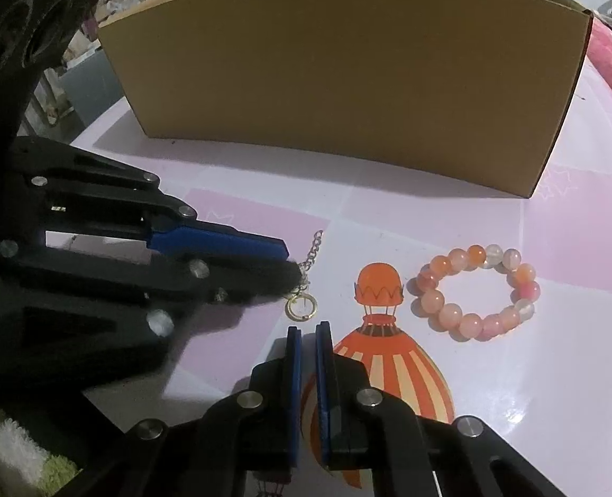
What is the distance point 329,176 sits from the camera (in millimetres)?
177

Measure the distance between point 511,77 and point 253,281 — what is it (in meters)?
0.133

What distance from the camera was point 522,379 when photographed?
0.098 metres

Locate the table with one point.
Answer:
[574, 384]

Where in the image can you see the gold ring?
(301, 307)

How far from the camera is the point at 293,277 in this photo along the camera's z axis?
0.130 m

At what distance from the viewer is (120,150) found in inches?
9.47

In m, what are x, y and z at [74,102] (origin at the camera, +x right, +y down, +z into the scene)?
(-1.008, -0.643, 1.046)

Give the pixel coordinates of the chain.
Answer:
[313,251]

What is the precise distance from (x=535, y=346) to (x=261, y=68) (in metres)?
0.182

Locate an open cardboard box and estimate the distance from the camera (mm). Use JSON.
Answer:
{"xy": [352, 82], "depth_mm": 138}

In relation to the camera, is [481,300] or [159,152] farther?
[159,152]

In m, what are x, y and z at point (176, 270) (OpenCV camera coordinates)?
(-0.039, 0.007, 0.092)

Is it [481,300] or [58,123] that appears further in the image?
[58,123]

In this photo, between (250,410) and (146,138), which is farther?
(146,138)

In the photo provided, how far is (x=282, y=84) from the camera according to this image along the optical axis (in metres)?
0.154

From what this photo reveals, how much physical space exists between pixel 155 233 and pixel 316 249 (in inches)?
2.86

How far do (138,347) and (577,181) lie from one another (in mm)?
231

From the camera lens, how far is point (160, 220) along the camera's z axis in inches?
4.50

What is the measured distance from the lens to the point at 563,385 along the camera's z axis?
9.1 cm

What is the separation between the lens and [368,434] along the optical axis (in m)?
0.066
